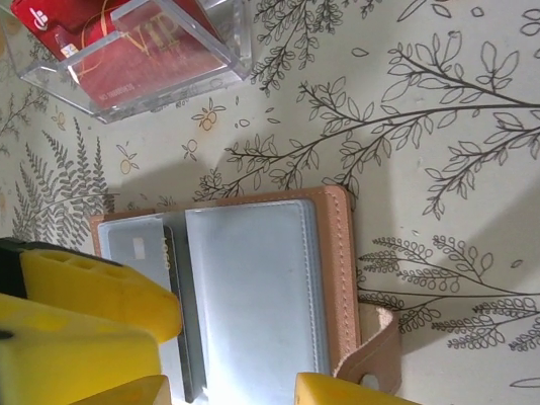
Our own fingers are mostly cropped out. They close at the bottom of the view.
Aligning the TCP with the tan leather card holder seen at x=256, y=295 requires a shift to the right.
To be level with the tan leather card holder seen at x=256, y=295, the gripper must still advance 0.061 m.
